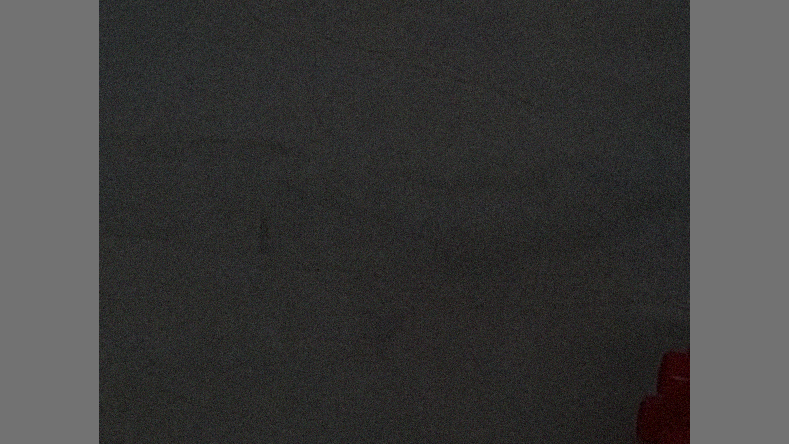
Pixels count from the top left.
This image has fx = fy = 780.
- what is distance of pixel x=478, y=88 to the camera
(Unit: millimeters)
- about 229 millimetres
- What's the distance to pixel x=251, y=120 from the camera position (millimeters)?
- about 221 millimetres
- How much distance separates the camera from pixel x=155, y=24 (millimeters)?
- about 252 millimetres
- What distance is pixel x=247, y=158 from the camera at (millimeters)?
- about 211 millimetres
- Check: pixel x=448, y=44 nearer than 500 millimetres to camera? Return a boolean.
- true
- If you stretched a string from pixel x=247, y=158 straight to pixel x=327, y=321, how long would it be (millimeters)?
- about 58 millimetres
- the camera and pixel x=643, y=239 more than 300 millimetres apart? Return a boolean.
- false
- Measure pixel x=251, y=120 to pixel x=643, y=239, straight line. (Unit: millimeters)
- about 110 millimetres
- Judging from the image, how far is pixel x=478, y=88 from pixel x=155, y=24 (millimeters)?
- about 103 millimetres
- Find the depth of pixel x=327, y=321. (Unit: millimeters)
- about 174 millimetres
